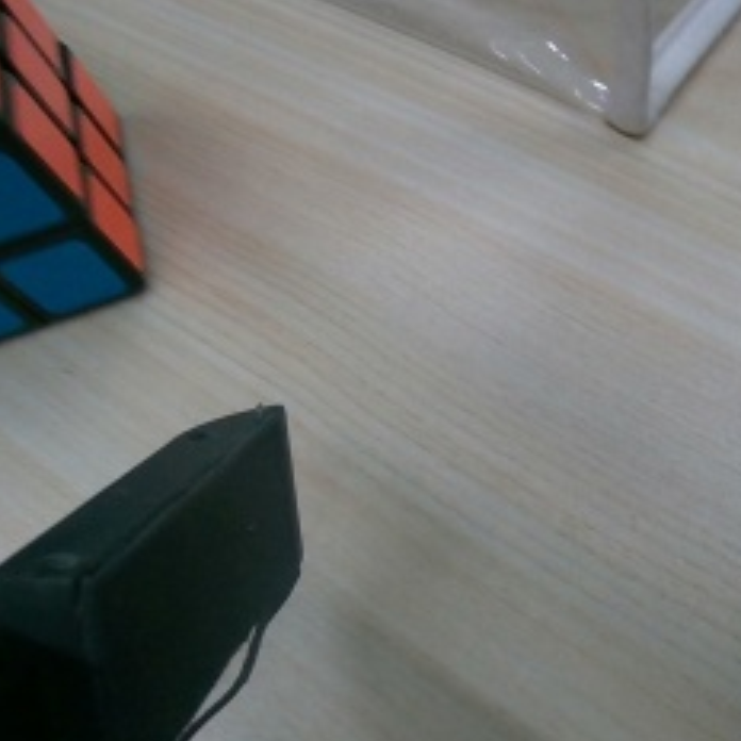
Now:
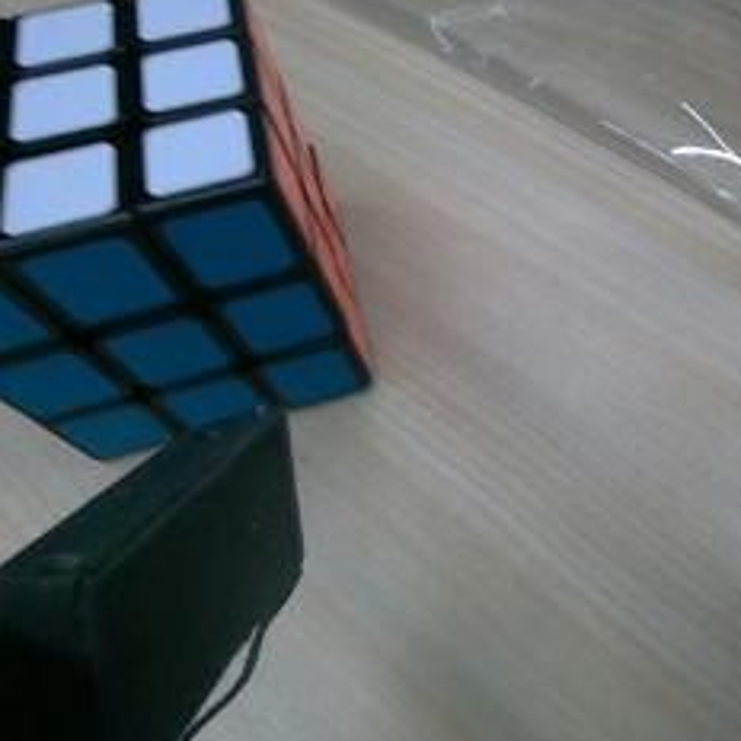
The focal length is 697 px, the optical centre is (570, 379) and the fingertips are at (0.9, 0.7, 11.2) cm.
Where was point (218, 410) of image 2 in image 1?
out of view
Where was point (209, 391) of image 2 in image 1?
out of view
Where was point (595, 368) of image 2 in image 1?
[388, 249]
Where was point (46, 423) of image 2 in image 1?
out of view
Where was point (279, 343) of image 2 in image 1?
[3, 233]
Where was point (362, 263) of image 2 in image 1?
[143, 171]
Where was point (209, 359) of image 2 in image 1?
out of view
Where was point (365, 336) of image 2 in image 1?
[138, 241]
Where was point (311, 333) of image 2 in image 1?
[39, 220]
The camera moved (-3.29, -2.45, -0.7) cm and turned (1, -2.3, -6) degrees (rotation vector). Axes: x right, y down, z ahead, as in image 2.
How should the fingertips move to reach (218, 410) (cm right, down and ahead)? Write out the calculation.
Same point in image 1: out of view, so can't triangulate
Depth ≈ 13.0 cm
Right of the camera = (x − centre x) × depth / focal length = (218 − 570) × 13.0 / 697 = -6.6 cm
Down from the camera = (y − centre y) × depth / focal length = (410 − 379) × 13.0 / 697 = 0.6 cm
From the fingertips = (right, down, depth) − fingertips = (-6.6, 0.6, 13.0) − (0.9, 0.7, 11.2) = (-7.5, -0.1, 1.8) cm
Is that point where the fingertips would close? no
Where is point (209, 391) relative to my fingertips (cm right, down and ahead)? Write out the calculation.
Same point in image 1: out of view, so can't triangulate
Depth ≈ 12.6 cm
Right of the camera = (x − centre x) × depth / focal length = (209 − 570) × 12.6 / 697 = -6.5 cm
Down from the camera = (y − centre y) × depth / focal length = (391 − 379) × 12.6 / 697 = 0.2 cm
From the fingertips = (right, down, depth) − fingertips = (-6.5, 0.2, 12.6) − (0.9, 0.7, 11.2) = (-7.4, -0.5, 1.4) cm
Is that point where the fingertips would close? no
